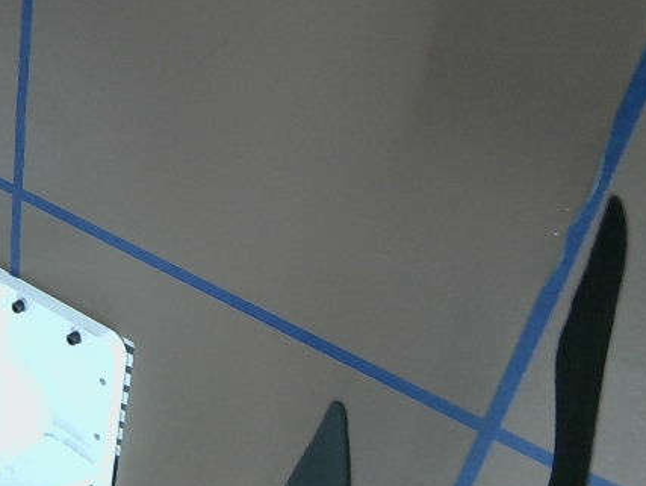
**Question:** What's the distance to the point at <460, 479> from the camera position?
A. 260 millimeters
B. 146 millimeters
C. 821 millimeters
D. 462 millimeters
**Answer:** D.

**Question:** How far does the camera sit from the point at <73, 76>?
A. 1015 millimeters
B. 485 millimeters
**Answer:** B.

**Question:** In three-dimensional space, how far apart are the point at <427, 326> and the point at <300, 162>?
A. 285 millimeters
B. 428 millimeters
C. 127 millimeters
D. 190 millimeters
**Answer:** C.

**Question:** Figure out the depth difference between the point at <197, 401> and the closer point at <385, 71>
A. 285 millimeters
B. 155 millimeters
**Answer:** B.

**Question:** Let me know the depth of the point at <427, 326>.
A. 434 millimeters
B. 217 millimeters
C. 1731 millimeters
D. 866 millimeters
**Answer:** A.

